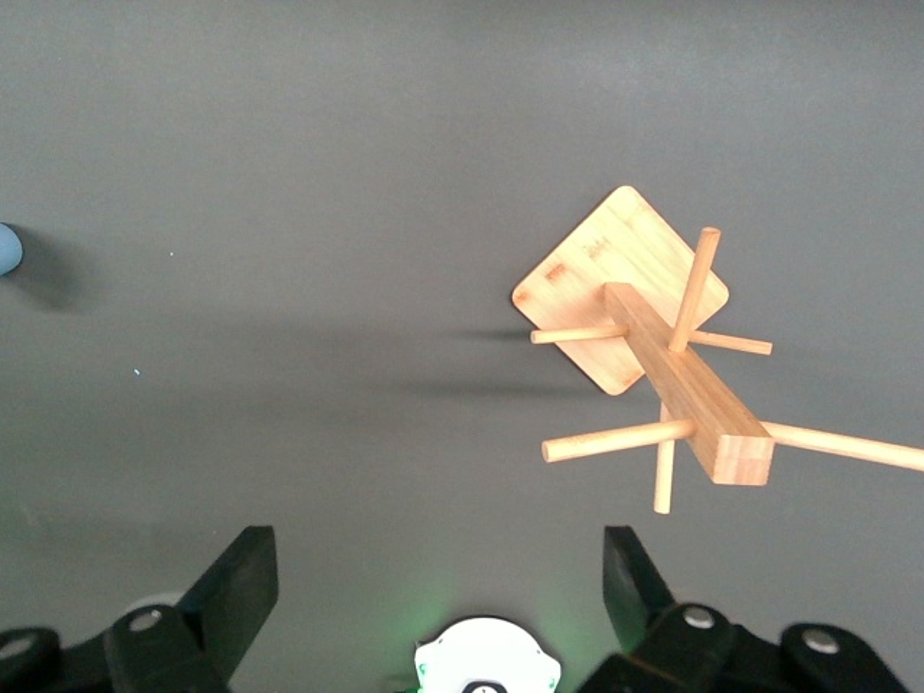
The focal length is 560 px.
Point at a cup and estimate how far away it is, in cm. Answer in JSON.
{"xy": [7, 247], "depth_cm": 59.0}
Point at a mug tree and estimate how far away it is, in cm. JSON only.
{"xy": [679, 367], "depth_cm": 33.0}
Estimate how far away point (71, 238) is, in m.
0.604
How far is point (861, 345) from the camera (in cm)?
56.8
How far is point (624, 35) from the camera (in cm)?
50.2
